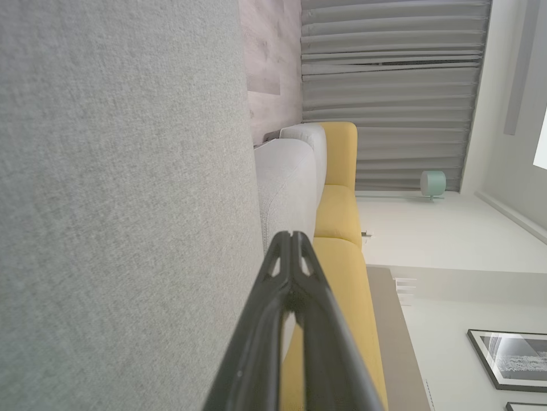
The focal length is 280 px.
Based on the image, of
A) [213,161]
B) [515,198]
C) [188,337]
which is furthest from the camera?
[515,198]

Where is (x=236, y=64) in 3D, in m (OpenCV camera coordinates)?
(-0.041, -0.157, 0.319)

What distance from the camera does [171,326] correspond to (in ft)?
0.60

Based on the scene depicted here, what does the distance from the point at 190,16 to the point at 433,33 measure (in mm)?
3762

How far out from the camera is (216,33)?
0.854ft

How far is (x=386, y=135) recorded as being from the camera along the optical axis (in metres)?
3.45

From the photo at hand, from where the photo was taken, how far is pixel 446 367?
144.9cm

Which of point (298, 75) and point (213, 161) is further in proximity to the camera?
point (298, 75)

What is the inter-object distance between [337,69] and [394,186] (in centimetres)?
162.4

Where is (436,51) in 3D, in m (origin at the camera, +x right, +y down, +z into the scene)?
(1.826, -1.726, 3.048)

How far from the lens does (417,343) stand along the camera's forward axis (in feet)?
5.33

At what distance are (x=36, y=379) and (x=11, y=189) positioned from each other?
0.07 meters

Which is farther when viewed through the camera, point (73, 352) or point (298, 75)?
point (298, 75)

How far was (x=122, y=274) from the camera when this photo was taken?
5.72 inches

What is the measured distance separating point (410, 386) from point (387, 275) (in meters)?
0.86

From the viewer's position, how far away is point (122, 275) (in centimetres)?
14.5

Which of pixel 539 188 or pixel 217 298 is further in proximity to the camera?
pixel 539 188

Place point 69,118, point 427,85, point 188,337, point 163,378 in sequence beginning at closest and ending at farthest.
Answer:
point 69,118 → point 163,378 → point 188,337 → point 427,85

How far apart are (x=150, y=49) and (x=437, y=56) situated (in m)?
3.82

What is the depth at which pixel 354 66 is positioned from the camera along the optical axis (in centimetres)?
326.2

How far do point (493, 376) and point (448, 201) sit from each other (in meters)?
2.30

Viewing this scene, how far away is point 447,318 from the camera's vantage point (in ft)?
5.91

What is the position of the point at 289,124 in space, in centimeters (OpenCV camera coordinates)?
(14.8, -75.4, 264.7)
